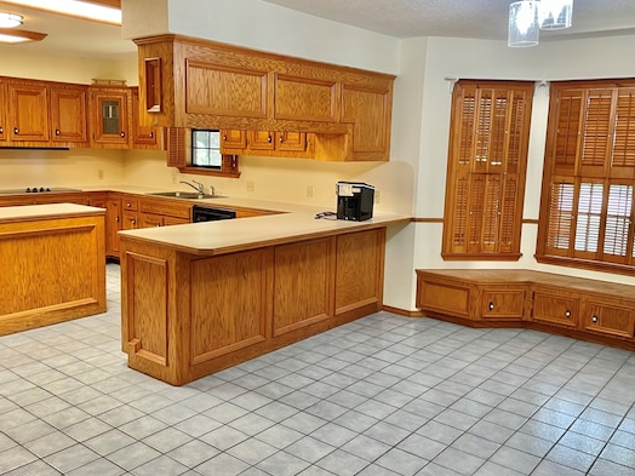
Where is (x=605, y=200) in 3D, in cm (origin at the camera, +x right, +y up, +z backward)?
(246, 32, -487)

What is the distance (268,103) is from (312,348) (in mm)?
1908

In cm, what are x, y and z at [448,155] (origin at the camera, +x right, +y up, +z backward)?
(120, 75, -519)

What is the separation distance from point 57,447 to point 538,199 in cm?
434

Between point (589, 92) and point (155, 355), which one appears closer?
point (155, 355)

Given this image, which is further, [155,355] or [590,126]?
[590,126]

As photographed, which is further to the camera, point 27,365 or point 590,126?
point 590,126

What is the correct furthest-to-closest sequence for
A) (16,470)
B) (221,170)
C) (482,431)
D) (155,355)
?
(221,170) > (155,355) > (482,431) > (16,470)

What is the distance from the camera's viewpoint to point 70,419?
315cm

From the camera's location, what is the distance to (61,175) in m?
7.21

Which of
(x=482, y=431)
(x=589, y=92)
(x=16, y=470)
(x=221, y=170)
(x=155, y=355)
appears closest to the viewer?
(x=16, y=470)

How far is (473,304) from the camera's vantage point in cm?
500

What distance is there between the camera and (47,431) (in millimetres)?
3017

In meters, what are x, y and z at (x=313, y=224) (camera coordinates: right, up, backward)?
(-0.04, 0.11, -4.59)

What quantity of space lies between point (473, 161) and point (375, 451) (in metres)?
3.10

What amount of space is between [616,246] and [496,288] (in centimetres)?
106

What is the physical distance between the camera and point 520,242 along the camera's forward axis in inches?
210

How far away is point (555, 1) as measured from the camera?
272 centimetres

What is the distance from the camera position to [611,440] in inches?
124

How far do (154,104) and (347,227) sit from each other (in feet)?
5.85

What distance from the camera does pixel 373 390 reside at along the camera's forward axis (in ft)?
12.1

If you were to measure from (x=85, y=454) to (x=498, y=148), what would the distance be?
4.14 metres

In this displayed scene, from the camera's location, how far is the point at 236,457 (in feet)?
9.30
